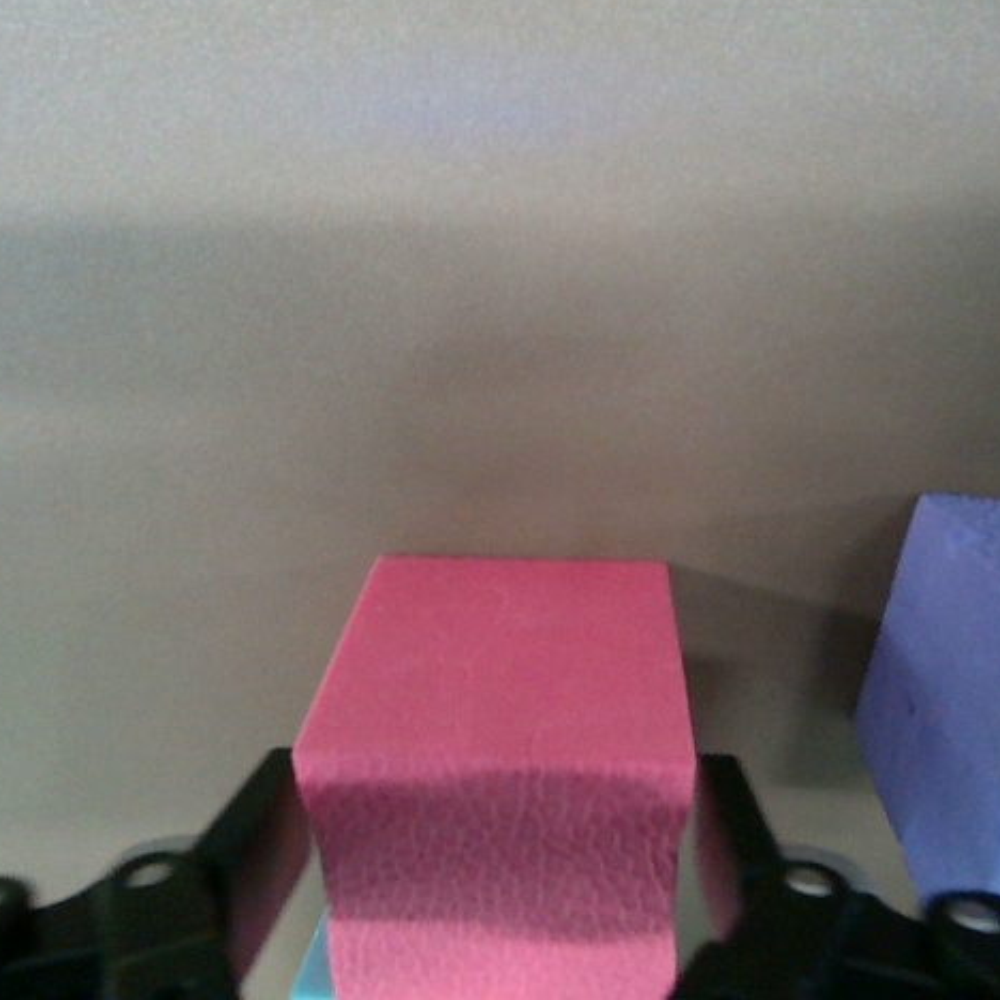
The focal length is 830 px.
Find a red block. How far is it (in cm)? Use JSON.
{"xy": [498, 778], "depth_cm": 12.2}
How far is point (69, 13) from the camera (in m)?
0.130
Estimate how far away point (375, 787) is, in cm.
12.5
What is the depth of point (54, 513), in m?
0.169
